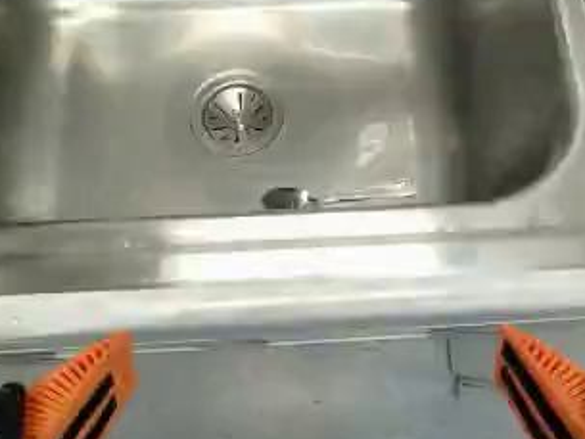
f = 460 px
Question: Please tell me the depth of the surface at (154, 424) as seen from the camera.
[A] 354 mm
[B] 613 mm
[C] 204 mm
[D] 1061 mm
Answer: [D]

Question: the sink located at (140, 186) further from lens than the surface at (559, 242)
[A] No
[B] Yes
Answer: [B]

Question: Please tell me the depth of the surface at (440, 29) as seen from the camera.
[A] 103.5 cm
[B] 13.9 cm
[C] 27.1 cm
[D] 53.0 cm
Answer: [D]

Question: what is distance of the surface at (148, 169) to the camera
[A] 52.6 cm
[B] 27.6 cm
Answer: [A]

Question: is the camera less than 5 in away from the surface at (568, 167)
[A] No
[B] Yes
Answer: [A]

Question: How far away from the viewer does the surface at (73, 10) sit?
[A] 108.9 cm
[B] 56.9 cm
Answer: [B]

